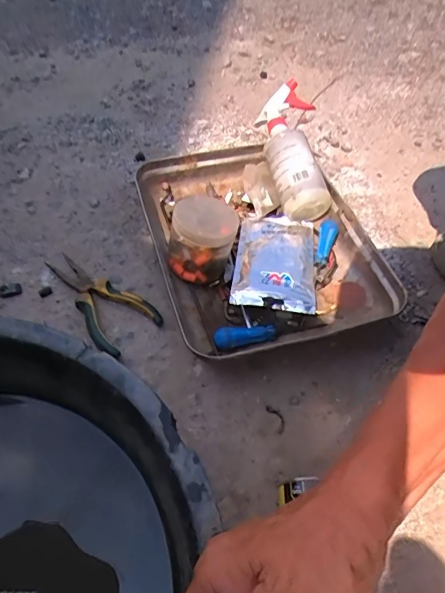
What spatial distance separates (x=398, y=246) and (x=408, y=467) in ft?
1.529

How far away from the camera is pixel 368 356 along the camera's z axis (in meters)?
0.548

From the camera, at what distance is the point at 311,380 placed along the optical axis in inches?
20.63

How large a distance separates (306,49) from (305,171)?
0.596 metres

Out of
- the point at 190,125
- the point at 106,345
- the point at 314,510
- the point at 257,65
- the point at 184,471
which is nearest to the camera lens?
the point at 314,510

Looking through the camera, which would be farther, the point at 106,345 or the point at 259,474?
the point at 106,345

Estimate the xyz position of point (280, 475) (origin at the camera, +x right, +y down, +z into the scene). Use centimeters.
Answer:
(6.1, 18.7, 45.2)

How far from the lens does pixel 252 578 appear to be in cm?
22.0

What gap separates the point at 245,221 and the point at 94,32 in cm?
76.8

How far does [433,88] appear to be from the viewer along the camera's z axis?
92.7cm

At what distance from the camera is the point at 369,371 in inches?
21.00

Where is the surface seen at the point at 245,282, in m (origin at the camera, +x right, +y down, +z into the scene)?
(0.030, -0.018, 0.557)

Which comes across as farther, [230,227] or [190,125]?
[190,125]

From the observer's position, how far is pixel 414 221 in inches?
26.83

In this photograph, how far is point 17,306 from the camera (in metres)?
0.571

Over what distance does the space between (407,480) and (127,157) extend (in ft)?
2.270

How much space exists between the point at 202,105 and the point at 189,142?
125mm

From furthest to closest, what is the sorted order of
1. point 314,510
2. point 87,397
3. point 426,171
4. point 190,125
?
1. point 190,125
2. point 426,171
3. point 87,397
4. point 314,510

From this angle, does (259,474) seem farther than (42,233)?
No

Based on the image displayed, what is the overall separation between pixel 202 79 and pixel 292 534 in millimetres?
940

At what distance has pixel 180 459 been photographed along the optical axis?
12.89 inches

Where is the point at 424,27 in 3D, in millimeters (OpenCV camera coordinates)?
(502, -671, 1077)

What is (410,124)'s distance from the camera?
845 mm
